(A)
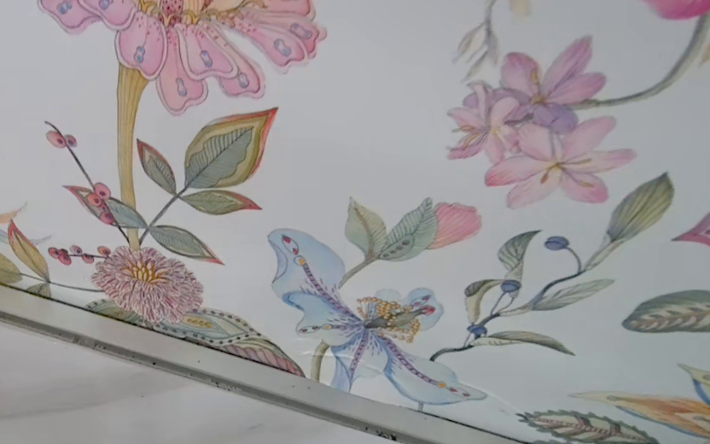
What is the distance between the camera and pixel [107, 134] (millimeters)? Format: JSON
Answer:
{"result_mm": 330}
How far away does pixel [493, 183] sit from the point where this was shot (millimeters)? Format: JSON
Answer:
{"result_mm": 345}
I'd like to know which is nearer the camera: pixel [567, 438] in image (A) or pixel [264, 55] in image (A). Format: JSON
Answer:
{"result": "pixel [264, 55] in image (A)"}
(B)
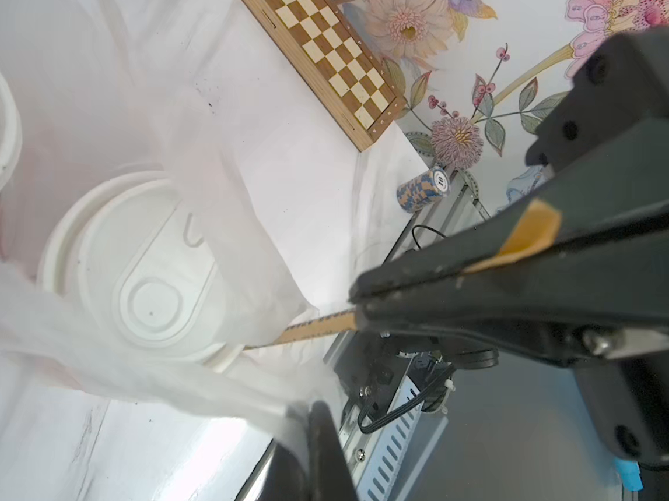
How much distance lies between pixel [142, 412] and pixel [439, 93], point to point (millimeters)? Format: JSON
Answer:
{"result_mm": 559}
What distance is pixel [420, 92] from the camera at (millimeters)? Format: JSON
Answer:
{"result_mm": 624}
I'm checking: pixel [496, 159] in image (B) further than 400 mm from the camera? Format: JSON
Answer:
{"result": true}
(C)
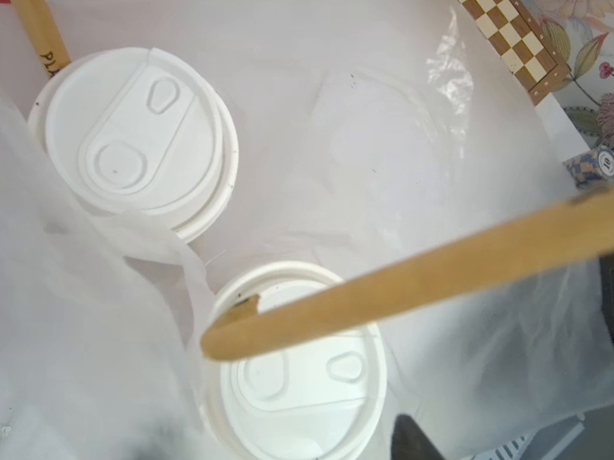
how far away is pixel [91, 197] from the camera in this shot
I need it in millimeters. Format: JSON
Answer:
{"result_mm": 151}
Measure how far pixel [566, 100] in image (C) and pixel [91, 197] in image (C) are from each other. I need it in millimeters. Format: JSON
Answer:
{"result_mm": 680}
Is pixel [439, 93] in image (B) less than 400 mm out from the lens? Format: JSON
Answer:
{"result": false}
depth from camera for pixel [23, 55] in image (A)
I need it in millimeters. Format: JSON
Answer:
{"result_mm": 289}
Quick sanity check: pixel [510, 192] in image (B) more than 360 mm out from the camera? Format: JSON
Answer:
{"result": true}
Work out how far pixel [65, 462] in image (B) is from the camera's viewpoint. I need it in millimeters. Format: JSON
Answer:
{"result_mm": 260}
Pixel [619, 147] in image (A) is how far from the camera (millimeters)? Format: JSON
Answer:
{"result_mm": 324}
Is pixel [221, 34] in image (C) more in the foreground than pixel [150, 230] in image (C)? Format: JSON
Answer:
{"result": false}
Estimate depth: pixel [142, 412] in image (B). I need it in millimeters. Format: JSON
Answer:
{"result_mm": 295}
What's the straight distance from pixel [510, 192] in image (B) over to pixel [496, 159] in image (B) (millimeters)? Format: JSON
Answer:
{"result_mm": 59}
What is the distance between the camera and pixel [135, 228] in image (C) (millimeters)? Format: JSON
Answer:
{"result_mm": 159}
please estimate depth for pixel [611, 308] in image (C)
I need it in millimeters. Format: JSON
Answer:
{"result_mm": 325}
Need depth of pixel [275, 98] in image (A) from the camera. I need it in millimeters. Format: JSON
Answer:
{"result_mm": 308}
